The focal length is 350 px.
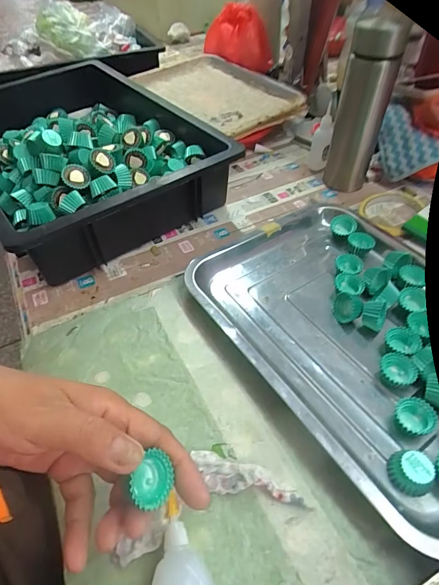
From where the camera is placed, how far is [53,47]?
741 mm

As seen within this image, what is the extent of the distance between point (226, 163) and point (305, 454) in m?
0.340

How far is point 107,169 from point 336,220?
30.2 cm

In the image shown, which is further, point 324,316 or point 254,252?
point 254,252

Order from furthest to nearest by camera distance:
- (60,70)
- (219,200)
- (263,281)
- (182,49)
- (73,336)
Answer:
(182,49), (60,70), (219,200), (263,281), (73,336)

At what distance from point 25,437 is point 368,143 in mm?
538

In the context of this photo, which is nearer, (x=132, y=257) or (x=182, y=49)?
(x=132, y=257)

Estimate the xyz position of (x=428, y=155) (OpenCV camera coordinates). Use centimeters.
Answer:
(29.6, -19.4, 50.3)

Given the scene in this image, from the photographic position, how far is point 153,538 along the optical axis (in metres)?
0.249

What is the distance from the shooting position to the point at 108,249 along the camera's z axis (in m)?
0.576

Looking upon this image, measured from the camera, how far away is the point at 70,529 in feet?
0.722

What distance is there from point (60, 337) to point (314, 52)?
2.292ft

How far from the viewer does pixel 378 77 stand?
43.2 cm

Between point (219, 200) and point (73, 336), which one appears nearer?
point (73, 336)

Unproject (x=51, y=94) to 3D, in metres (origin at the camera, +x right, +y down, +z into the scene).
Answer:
(-0.345, -0.407, 0.728)

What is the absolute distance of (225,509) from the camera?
0.890ft

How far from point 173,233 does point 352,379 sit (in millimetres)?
295

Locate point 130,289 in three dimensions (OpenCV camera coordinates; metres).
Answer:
(-0.107, -0.003, 0.430)

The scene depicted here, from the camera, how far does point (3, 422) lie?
20.0 centimetres

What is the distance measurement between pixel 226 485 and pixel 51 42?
0.888 meters

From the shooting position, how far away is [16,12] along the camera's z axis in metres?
1.722

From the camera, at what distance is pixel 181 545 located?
0.788 feet

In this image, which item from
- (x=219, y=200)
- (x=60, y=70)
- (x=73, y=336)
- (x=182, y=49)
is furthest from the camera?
(x=182, y=49)
